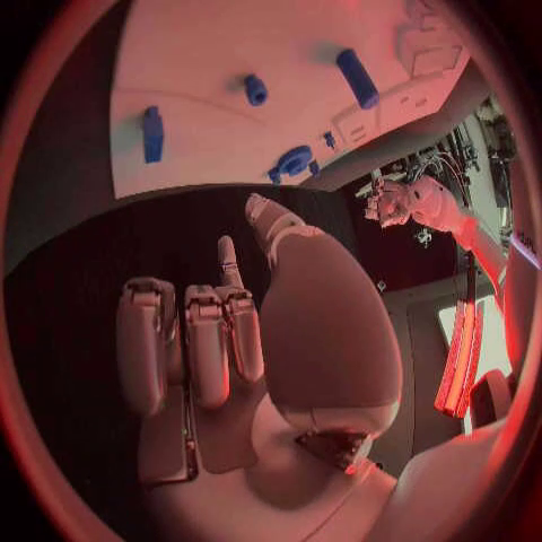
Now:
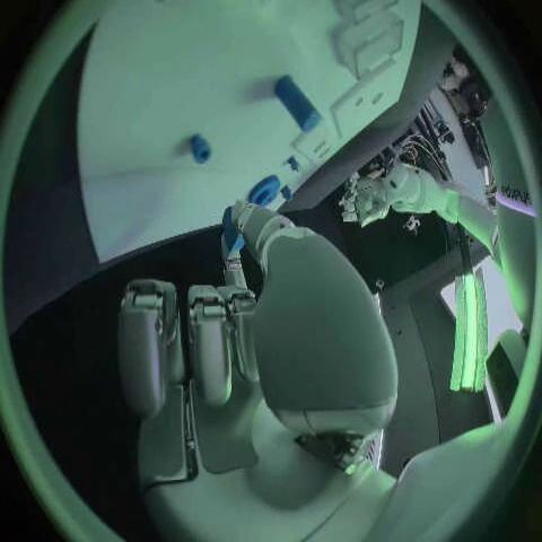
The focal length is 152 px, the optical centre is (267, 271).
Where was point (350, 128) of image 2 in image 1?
[389, 122]
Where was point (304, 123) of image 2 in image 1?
[365, 101]
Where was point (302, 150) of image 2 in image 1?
[340, 129]
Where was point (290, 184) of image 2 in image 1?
[320, 160]
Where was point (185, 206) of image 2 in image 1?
[216, 152]
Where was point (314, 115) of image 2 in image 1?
[375, 97]
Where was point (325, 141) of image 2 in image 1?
[364, 127]
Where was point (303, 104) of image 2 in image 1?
[366, 82]
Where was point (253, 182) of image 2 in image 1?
[287, 147]
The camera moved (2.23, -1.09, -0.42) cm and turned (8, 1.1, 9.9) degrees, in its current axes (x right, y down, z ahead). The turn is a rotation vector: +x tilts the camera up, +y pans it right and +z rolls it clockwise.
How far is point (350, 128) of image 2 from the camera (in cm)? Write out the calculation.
Match in image 1: (389, 122)
Lens distortion: too large to triangulate
Depth by eye ≈ 19.9 cm
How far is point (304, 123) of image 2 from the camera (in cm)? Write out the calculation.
Match in image 1: (365, 101)
Lens distortion: too large to triangulate
Depth by eye ≈ 8.0 cm
